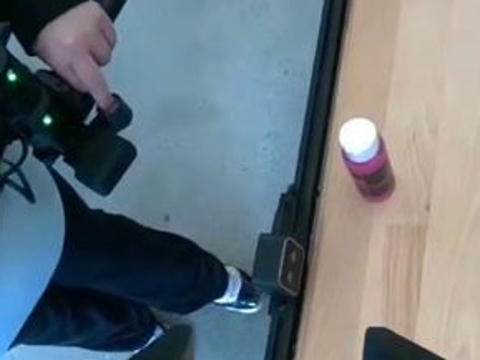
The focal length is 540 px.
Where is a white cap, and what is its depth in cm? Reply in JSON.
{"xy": [359, 138], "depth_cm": 39.6}
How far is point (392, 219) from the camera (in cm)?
47.1
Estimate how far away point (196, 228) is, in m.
1.52
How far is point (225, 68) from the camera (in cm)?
163.2
